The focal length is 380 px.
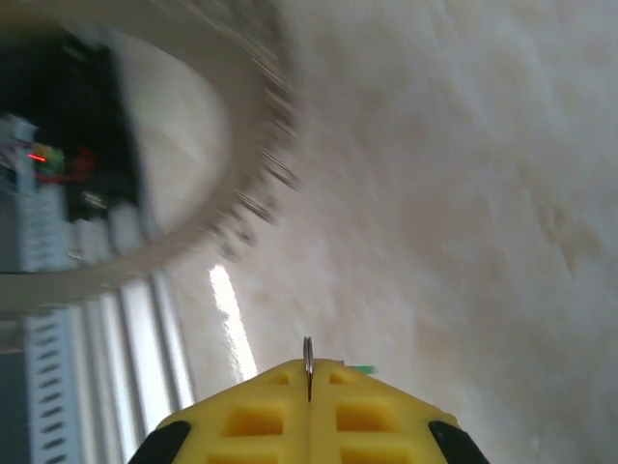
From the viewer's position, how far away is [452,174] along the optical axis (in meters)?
0.280

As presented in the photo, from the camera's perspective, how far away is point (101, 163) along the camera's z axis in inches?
13.67

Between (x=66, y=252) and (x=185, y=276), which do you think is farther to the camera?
(x=66, y=252)

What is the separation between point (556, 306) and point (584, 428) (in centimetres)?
6.9

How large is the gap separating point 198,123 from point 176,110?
3.0cm

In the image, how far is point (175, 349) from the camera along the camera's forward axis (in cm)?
27.7

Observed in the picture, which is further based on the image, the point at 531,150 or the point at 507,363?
the point at 531,150

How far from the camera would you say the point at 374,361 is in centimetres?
24.8

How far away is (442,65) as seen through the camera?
0.313 m

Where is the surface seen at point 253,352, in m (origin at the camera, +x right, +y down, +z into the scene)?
(-0.039, 0.081, 0.266)

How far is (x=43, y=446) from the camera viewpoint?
274 millimetres

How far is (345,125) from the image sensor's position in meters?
0.312

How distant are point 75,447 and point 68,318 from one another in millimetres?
96

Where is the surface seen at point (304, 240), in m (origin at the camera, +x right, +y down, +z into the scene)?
(-0.003, 0.003, 0.286)

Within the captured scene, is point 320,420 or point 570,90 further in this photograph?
point 570,90

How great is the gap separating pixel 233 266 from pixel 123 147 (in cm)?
16.6

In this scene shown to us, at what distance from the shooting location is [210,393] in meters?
0.263

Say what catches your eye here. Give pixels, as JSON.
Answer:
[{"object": "dark fringe", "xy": [245, 208]}, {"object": "thin metal stem", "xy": [307, 356]}]
